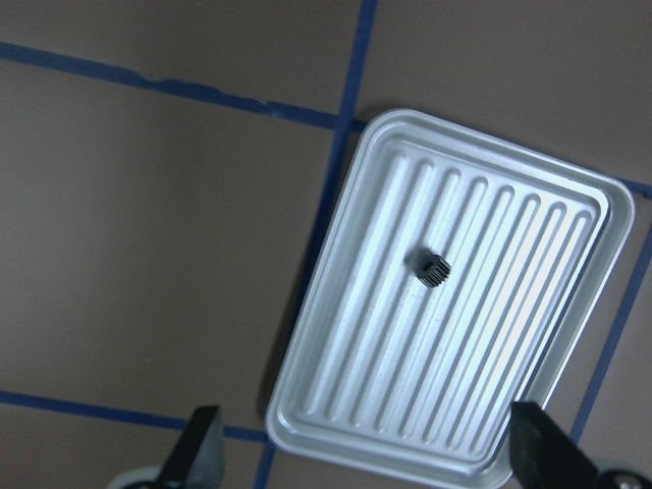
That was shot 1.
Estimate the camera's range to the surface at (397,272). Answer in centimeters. 33.3
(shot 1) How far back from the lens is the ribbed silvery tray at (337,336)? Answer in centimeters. 34.3
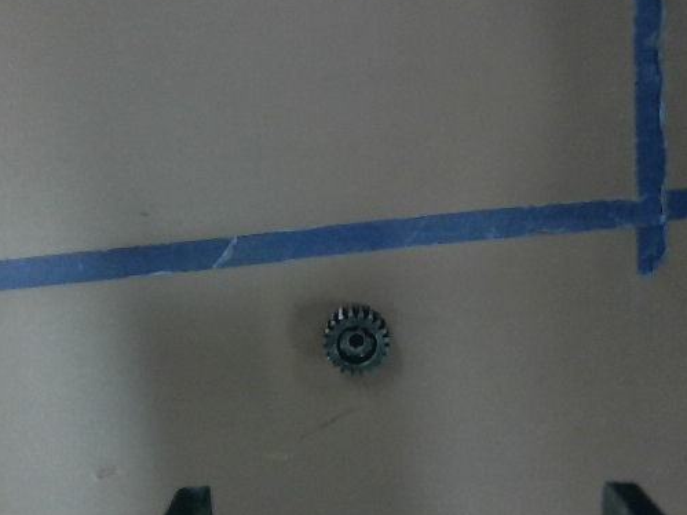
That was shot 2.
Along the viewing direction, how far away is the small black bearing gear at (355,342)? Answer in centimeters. 21.1
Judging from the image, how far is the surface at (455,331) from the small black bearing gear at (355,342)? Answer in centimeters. 3.4
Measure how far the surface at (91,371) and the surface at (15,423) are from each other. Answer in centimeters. 3.3
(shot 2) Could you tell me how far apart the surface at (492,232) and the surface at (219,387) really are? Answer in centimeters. 10.5
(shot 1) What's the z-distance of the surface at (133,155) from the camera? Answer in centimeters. 30.6
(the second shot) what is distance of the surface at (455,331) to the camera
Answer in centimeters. 21.4
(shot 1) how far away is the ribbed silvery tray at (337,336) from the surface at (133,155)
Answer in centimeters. 18.5
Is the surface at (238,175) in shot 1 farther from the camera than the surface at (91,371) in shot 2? Yes.
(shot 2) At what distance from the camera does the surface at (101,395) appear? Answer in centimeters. 21.8
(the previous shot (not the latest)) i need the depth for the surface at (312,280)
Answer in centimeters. 32.5
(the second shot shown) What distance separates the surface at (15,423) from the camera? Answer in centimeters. 22.0
